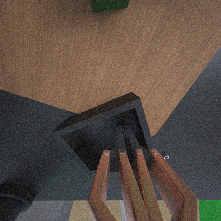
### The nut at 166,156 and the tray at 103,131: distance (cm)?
13.7 cm

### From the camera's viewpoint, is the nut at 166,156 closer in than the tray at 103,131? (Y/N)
N

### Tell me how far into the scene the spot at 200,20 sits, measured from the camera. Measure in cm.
8.8 cm

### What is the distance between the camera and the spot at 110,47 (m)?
0.094 m

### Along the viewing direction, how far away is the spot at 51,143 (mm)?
147 mm

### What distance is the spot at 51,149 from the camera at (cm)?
15.3 cm

